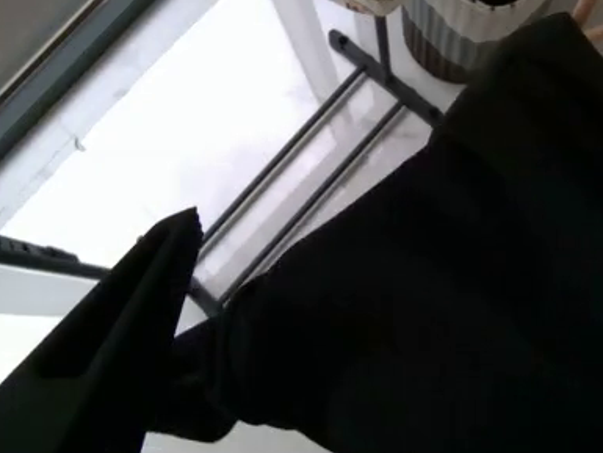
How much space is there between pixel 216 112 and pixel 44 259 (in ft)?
2.105

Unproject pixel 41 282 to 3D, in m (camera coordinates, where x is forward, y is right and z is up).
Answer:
(1.316, -0.634, -0.140)

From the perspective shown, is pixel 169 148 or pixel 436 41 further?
pixel 169 148

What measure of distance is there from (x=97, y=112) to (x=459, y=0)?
36.79 inches

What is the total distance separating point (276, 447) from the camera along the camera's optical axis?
1122 mm

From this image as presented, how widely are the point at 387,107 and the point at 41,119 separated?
0.874 meters

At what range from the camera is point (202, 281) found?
1.230 meters

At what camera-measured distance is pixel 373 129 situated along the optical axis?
1208mm

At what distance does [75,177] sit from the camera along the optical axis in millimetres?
1322

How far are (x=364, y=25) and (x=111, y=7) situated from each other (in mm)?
640

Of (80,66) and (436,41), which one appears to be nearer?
(436,41)

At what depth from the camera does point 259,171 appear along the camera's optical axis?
1.240 m

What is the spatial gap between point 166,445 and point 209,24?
102.7 centimetres

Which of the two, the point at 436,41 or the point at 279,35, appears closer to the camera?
the point at 436,41

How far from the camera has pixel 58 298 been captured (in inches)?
51.25

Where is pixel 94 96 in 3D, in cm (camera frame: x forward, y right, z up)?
(135.3, -51.9, 32.8)

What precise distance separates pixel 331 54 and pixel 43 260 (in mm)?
813

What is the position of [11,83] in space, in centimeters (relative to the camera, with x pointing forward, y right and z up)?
(134.5, -71.5, 35.3)

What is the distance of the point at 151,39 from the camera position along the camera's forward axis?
1.355 m

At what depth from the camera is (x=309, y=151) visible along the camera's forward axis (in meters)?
1.231

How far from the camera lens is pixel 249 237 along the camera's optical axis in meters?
1.231
